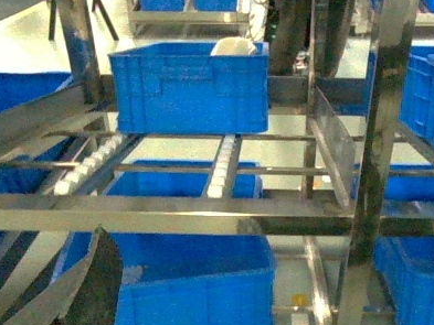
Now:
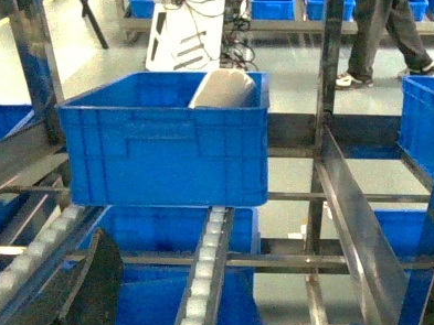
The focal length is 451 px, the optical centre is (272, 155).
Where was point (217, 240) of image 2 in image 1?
[229, 154]
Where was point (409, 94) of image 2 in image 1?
hidden
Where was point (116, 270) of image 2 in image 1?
on the gripper
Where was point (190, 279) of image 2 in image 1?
[211, 174]
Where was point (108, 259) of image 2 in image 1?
on the gripper
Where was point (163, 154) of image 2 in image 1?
[188, 92]
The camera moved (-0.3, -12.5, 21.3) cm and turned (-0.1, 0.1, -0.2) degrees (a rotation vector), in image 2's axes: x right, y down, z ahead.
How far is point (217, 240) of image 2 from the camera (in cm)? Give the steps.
Same point in image 1: (229, 154)
Lens distortion: small
With the camera's turn undone = (229, 154) rotated by (0.1, -0.1, 0.2) degrees = (228, 153)
Disparity in y = 153 - 240 = -87 px
Pixels from centre = 153 - 155 = -2 px
Depth = (focal length × move down - pixels from centre × move ahead) / disparity = (451 × (-12.5) - (-2) × 21.3) / (-87) = (-5637.5 - (-42.6)) / (-87) = -5594.9 / (-87) = 64.3 cm
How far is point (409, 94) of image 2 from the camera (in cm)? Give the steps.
Same point in image 1: hidden, so can't triangulate
Estimated depth ≈ 99.5 cm
